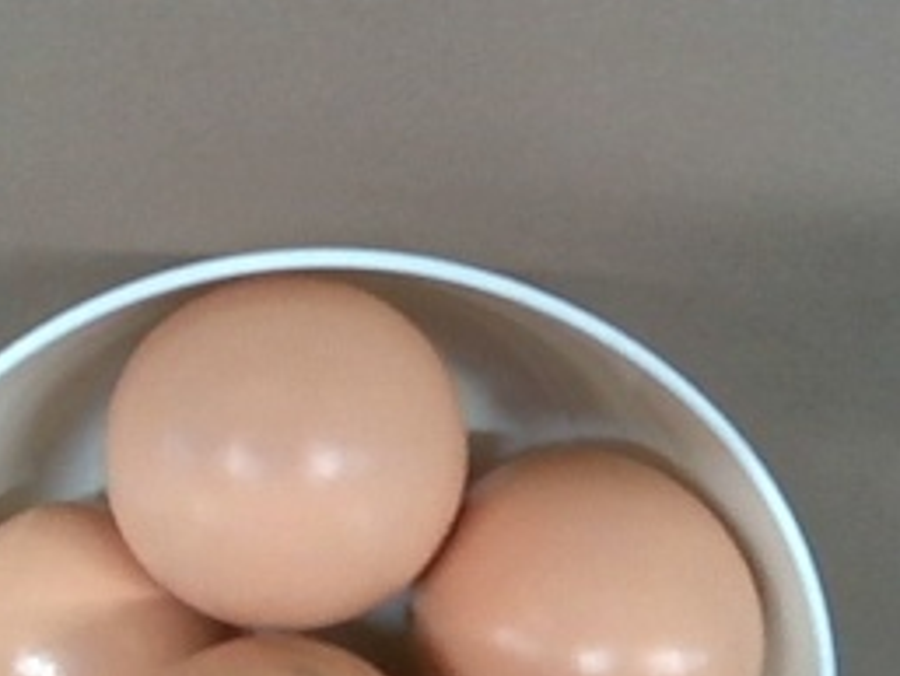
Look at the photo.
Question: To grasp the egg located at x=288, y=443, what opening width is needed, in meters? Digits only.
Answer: 0.040

